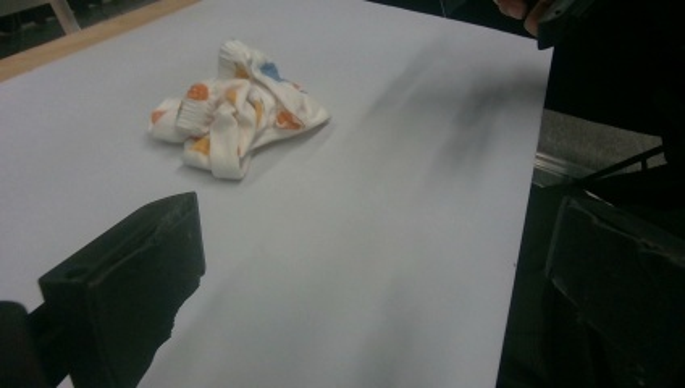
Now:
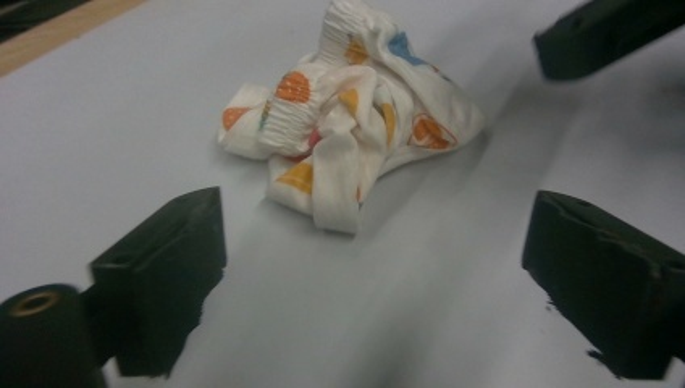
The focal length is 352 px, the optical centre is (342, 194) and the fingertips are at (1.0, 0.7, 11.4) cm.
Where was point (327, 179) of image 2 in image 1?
[218, 143]
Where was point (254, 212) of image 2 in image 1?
[174, 175]
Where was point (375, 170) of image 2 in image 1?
[249, 138]
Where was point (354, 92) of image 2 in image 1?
[234, 92]
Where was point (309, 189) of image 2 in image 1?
[208, 152]
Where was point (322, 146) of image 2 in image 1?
[215, 123]
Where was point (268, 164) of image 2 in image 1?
[184, 145]
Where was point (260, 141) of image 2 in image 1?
[177, 126]
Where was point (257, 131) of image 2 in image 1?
[175, 121]
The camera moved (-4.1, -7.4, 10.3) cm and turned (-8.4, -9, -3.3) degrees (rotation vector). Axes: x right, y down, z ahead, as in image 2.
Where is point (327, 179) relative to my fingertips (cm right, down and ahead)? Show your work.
In image 1: (218, 143)
Lens distortion: small
Without the rotation = (218, 143) rotated by (8.4, 9, 3.3) degrees = (279, 86)
Disparity in y = 86 - 179 = -93 px
Pixels from centre = 86 - 194 = -108 px
Depth = (focal length · move down - pixels from centre · move ahead) / disparity = (352 · (-7.4) - (-108) · 10.3) / (-93) = (-2604.8 - (-1112.4)) / (-93) = -1492.4 / (-93) = 16.0 cm
Right of the camera = (x - centre x) · depth / focal length = (327 - 342) · 16.0 / 352 = -0.7 cm
Down from the camera = (y - centre y) · depth / focal length = (179 - 194) · 16.0 / 352 = -0.7 cm
Offset = (right, down, depth) - fingertips = (-0.7, -0.7, 16.0) - (1.0, 0.7, 11.4) = (-1.7, -1.4, 4.6) cm
Between the fingers? no
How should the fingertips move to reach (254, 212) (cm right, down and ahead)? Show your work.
In image 1: (174, 175)
Lens distortion: small
Without the rotation = (174, 175) rotated by (8.4, 9, 3.3) degrees = (238, 117)
Disparity in y = 117 - 212 = -95 px
Pixels from centre = 117 - 194 = -77 px
Depth = (focal length · move down - pixels from centre · move ahead) / disparity = (352 · (-7.4) - (-77) · 10.3) / (-95) = (-2604.8 - (-793.1)) / (-95) = -1811.7 / (-95) = 19.1 cm
Right of the camera = (x - centre x) · depth / focal length = (254 - 342) · 19.1 / 352 = -4.8 cm
Down from the camera = (y - centre y) · depth / focal length = (212 - 194) · 19.1 / 352 = 1.0 cm
Offset = (right, down, depth) - fingertips = (-4.8, 1.0, 19.1) - (1.0, 0.7, 11.4) = (-5.8, 0.3, 7.7) cm
Between the fingers? no
